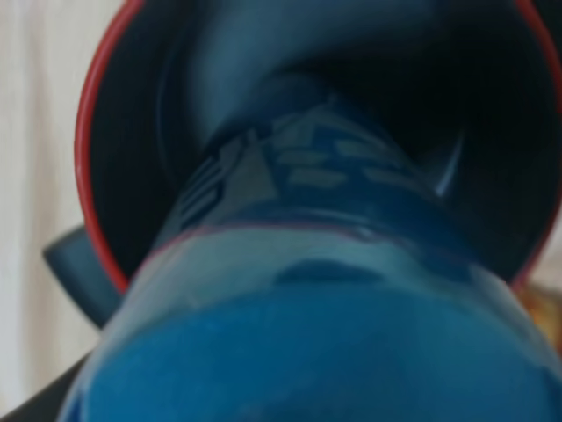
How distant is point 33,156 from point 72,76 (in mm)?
42

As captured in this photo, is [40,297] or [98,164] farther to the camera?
[40,297]

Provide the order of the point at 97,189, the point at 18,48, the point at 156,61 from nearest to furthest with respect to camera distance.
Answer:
1. the point at 97,189
2. the point at 156,61
3. the point at 18,48

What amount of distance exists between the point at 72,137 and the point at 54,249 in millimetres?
72

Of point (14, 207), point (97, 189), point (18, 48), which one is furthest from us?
point (14, 207)

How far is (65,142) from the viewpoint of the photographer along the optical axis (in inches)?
9.45

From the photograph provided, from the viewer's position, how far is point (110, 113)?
175 millimetres

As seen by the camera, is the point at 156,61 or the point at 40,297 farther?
the point at 40,297

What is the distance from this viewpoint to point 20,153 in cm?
24.2

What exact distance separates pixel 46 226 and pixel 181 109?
9.5 centimetres

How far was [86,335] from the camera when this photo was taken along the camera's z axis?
27.7 centimetres

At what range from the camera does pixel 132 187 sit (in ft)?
0.620

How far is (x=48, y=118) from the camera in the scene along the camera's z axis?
0.236m

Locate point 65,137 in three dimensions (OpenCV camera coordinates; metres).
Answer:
(-0.095, -0.031, 0.239)

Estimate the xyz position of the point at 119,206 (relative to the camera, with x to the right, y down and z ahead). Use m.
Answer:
(-0.054, -0.001, 0.181)

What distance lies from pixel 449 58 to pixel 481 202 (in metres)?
0.056

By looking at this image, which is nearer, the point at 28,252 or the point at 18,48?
the point at 18,48

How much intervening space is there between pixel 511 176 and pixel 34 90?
19.5cm

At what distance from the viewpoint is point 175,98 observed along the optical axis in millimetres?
211

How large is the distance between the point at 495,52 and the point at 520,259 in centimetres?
6.8

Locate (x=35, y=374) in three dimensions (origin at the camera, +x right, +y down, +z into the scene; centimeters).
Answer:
(-13.0, 8.8, 28.6)

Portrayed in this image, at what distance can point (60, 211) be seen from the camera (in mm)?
252

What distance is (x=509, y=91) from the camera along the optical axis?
7.06 inches
